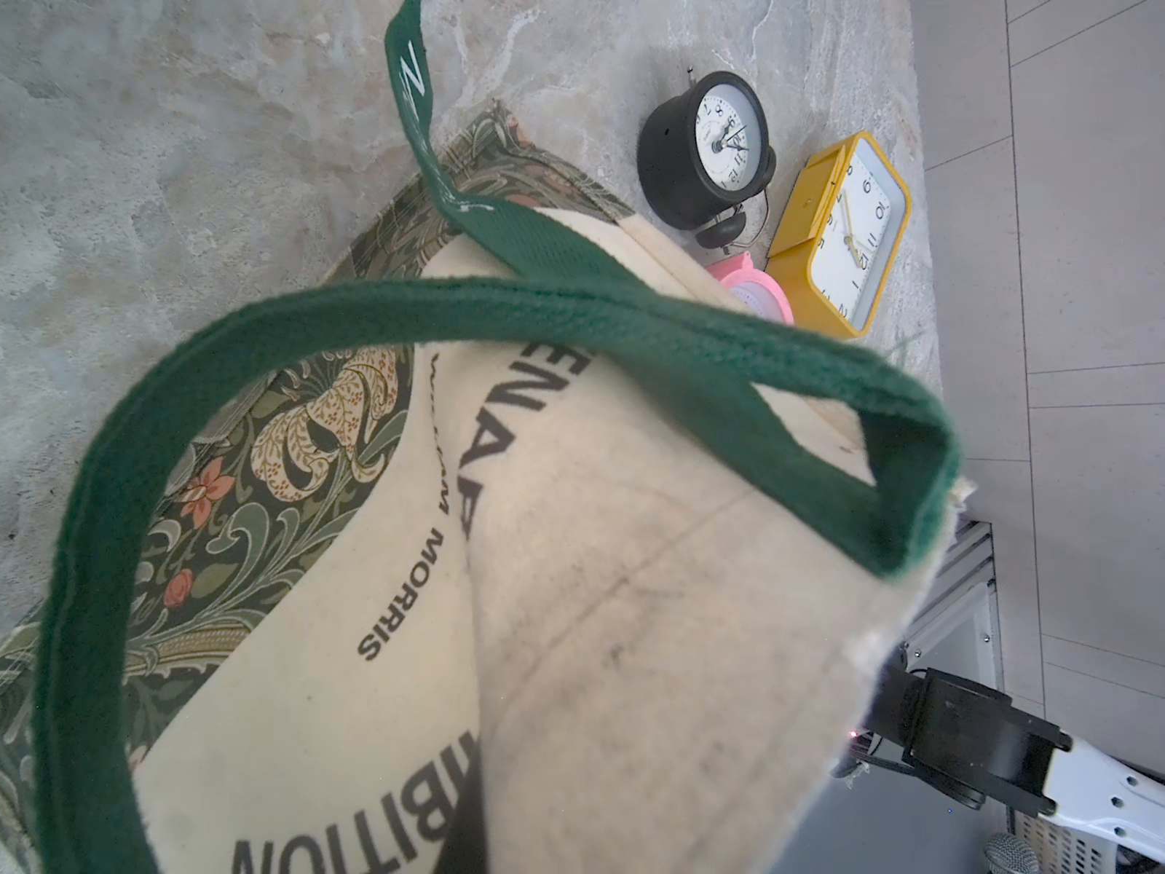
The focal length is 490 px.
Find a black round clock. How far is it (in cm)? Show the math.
Location: (707, 159)
Endpoints: (646, 119), (765, 186)
Size in the image = sqrt((765 - 646)^2 + (186 - 119)^2) = 137 px
Actual size ≈ 10.3 cm
Distance = focal length * actual size / size in the image = 490 * 10.3 / 137 = 36.8 cm
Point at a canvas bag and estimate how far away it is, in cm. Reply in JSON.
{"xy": [765, 544], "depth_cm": 6.9}
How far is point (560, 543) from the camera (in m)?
0.077
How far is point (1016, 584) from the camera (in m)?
0.654
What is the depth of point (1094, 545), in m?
0.576
